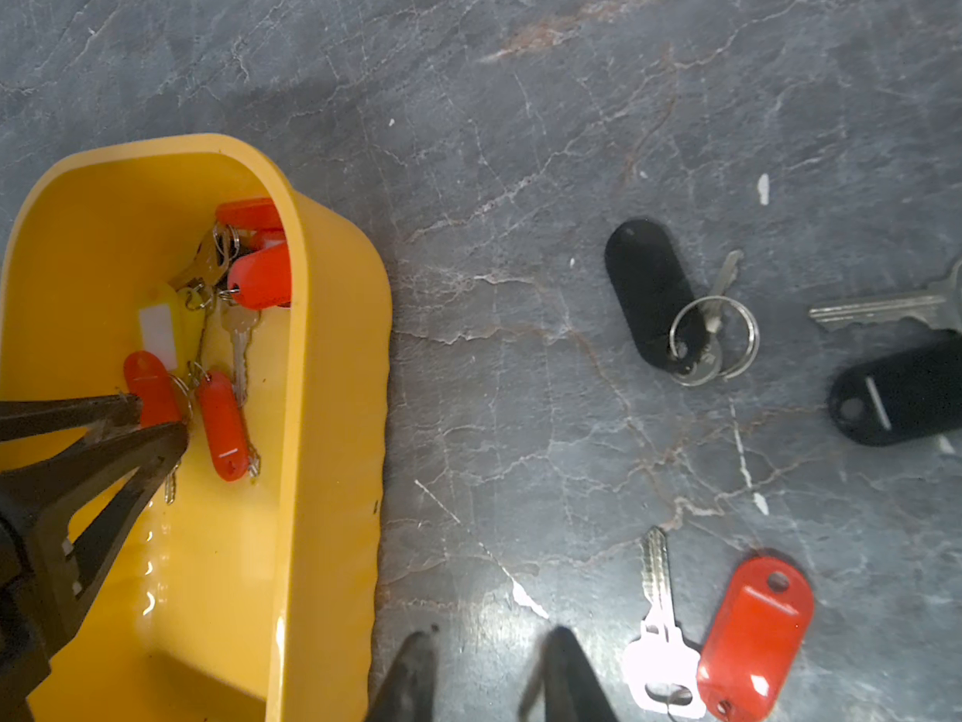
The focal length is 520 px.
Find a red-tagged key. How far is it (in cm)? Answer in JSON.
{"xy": [764, 615], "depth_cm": 15.5}
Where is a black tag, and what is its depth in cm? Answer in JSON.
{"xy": [646, 273], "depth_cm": 17.1}
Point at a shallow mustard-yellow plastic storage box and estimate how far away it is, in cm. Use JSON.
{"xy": [197, 703], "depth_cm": 24.7}
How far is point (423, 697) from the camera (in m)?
0.078
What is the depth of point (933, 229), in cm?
14.4
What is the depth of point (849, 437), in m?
0.150
